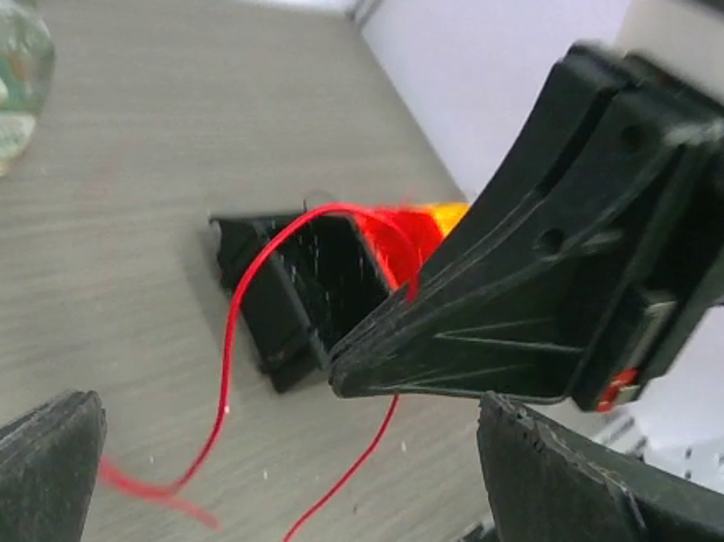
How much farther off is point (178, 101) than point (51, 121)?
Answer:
Something like 11.7 cm.
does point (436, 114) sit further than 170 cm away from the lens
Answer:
nope
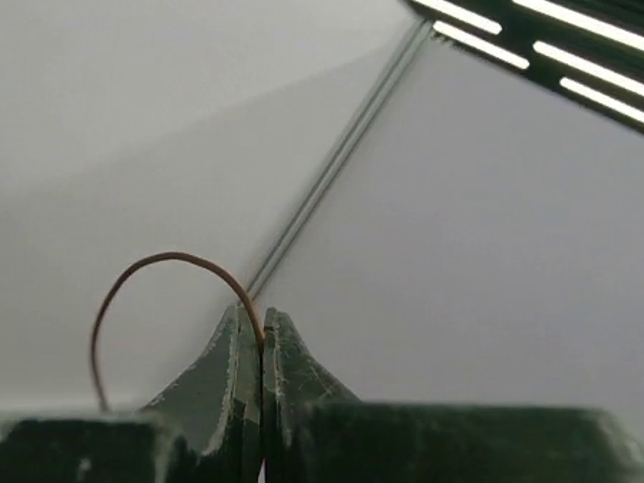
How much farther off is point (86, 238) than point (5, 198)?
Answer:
Something like 12.3 cm.
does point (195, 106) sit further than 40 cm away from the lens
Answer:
yep
